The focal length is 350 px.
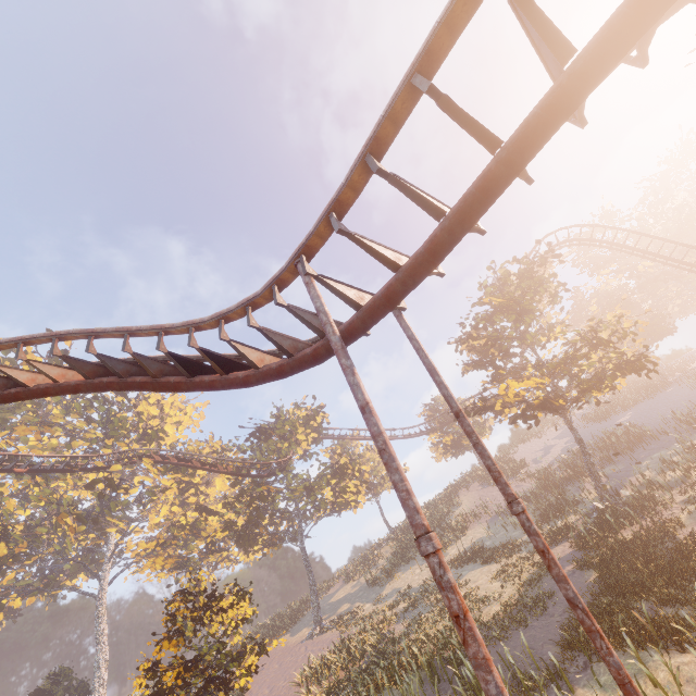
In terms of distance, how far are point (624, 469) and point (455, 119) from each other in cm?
3065

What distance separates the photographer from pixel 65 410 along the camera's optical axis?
3700cm

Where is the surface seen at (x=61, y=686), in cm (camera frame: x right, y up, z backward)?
(-2398, -2835, -2912)

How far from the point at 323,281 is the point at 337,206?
1.05 m

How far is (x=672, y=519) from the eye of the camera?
16.0 meters

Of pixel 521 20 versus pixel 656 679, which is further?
pixel 656 679

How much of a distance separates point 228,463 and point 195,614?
15.8 m

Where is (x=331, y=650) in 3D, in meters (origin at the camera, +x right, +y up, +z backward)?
(-1.04, -18.62, -21.39)

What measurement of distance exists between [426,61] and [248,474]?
3174 centimetres

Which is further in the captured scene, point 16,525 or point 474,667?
point 16,525

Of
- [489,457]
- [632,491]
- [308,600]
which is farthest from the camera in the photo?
[308,600]

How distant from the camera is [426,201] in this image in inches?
167

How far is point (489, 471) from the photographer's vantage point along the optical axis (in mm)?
4785

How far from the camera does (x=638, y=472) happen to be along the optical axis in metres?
21.8

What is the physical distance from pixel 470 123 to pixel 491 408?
2141cm

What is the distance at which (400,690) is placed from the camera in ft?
42.7

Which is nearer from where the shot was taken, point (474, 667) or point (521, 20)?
point (474, 667)

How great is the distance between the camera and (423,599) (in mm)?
22938

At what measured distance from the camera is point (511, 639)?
1347 centimetres

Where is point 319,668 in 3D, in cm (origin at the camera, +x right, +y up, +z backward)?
(-171, -1905, -2070)

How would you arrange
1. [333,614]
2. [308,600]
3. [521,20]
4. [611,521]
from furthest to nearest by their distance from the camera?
[308,600], [333,614], [611,521], [521,20]

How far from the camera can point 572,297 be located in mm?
63562

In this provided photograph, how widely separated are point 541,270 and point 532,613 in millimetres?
18704
